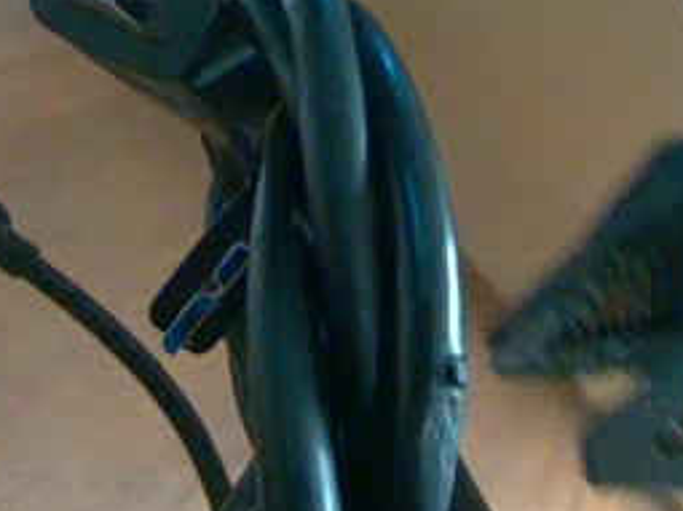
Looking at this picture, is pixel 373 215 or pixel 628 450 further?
pixel 628 450

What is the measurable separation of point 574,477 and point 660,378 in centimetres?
67.8

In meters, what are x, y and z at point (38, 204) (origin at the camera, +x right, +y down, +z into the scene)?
(-0.197, -0.034, 0.573)

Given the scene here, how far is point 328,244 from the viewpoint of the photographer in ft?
0.219

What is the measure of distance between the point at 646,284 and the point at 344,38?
0.583 ft

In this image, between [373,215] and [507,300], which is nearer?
[373,215]

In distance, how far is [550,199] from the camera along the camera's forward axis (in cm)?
87.7

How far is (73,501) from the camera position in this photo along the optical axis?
470 millimetres

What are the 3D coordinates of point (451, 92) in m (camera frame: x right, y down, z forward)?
(0.114, -0.170, 0.890)

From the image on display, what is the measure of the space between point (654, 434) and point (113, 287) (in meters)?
0.450

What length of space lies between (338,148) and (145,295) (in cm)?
53.9

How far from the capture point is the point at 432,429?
0.066 metres

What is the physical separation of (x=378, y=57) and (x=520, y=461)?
0.739 metres

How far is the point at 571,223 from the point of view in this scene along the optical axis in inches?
34.38

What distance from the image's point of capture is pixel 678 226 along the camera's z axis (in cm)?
22.6

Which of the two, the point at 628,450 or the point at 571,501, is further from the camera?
the point at 571,501

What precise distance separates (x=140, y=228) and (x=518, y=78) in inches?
16.72

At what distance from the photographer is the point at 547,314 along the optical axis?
0.731ft

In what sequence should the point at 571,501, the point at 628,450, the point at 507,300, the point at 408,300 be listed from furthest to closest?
the point at 507,300
the point at 571,501
the point at 628,450
the point at 408,300

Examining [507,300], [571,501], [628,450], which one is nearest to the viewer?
[628,450]

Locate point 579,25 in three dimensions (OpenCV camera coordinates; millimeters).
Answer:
(230, -222, 814)

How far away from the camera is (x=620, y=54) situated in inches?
31.69

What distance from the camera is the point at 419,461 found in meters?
0.065
